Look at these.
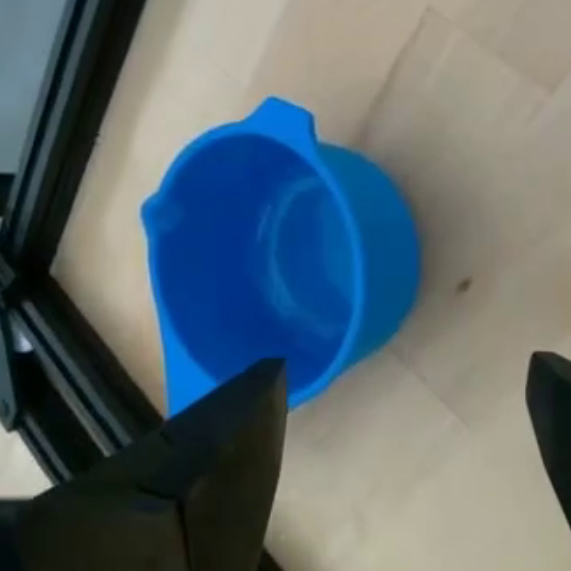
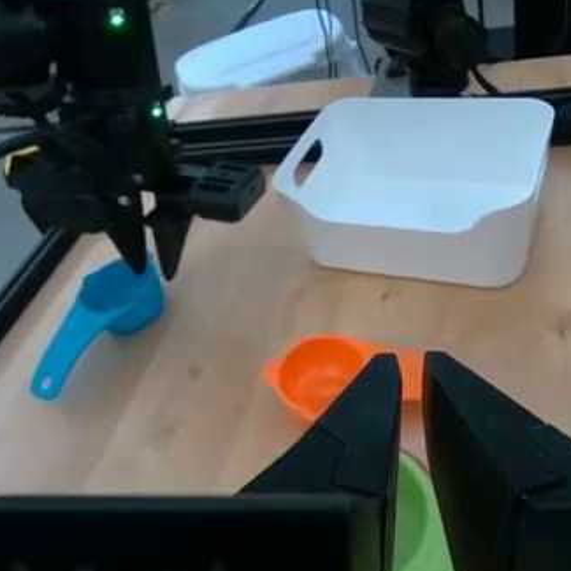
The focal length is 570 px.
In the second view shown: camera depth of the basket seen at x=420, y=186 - 51.6 cm.
